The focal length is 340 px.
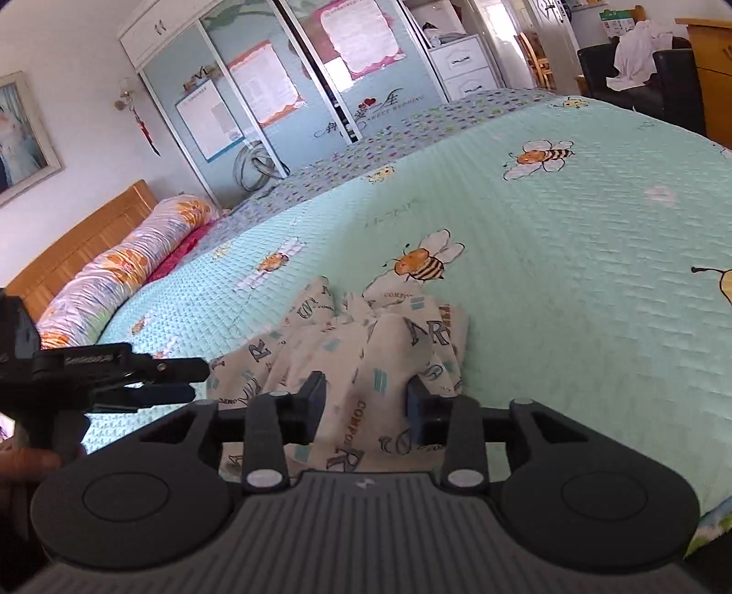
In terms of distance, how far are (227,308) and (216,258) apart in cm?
46.5

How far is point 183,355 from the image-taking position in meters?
0.569

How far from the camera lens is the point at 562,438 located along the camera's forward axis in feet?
0.224

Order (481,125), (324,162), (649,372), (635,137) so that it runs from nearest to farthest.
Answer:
(649,372) → (635,137) → (481,125) → (324,162)

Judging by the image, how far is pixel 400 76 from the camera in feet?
6.723

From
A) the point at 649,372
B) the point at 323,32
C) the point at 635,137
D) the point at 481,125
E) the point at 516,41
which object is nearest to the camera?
the point at 649,372

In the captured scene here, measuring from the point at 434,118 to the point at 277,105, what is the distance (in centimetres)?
156.8

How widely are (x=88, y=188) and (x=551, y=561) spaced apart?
7.901ft

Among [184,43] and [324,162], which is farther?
[184,43]

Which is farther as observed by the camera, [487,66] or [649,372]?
[487,66]

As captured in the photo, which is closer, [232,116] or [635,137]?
[635,137]

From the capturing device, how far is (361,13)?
69.39 inches

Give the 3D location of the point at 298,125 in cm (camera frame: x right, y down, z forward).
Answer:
(-52.9, -131.8, 233.2)

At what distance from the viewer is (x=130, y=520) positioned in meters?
0.037

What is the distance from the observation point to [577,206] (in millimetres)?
362

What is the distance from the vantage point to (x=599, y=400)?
0.607 ft

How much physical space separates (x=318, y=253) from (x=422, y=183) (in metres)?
0.260

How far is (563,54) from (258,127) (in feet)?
8.299

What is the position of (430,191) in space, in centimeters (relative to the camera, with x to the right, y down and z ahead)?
(11.9, -20.3, 61.9)

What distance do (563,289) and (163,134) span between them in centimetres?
300.5

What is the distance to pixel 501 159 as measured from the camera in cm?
59.3

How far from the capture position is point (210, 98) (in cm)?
218.0

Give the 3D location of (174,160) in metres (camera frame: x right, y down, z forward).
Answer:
(-1.588, -1.137, 2.318)
